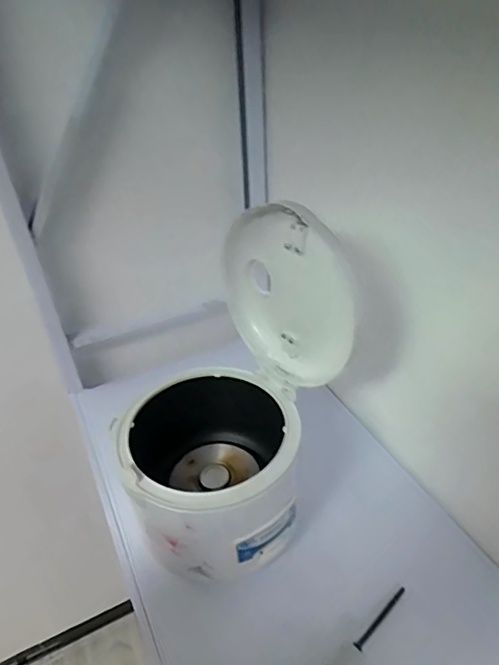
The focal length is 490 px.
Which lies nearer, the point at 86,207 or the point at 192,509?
the point at 192,509

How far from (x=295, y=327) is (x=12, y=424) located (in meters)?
0.56

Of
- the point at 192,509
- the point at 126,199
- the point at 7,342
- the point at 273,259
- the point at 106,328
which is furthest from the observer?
the point at 106,328

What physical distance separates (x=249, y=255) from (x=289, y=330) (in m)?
0.10

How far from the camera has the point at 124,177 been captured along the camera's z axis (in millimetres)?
738

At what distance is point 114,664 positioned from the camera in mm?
1416

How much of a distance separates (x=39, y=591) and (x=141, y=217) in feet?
3.29

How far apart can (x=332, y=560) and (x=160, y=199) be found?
1.961 ft

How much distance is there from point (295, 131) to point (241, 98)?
0.334ft

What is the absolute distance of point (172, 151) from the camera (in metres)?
0.74

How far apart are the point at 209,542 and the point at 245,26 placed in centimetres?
65.8

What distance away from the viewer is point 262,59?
706mm

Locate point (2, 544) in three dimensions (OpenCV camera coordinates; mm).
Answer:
(-545, 468, 1082)

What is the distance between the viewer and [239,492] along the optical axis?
49.7 centimetres

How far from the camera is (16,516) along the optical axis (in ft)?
3.42

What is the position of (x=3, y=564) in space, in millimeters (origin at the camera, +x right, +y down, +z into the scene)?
(-562, 529, 1123)

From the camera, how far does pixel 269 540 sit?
1.797 feet

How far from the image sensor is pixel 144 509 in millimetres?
520

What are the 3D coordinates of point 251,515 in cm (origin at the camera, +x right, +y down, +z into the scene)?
(0.2, 19.1, 51.2)

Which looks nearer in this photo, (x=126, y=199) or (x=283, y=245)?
(x=283, y=245)

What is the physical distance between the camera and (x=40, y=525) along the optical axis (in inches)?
42.94

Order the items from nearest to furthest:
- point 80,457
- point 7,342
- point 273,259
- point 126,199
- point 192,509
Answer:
point 192,509
point 273,259
point 7,342
point 126,199
point 80,457

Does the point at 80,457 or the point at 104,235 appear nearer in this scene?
the point at 104,235
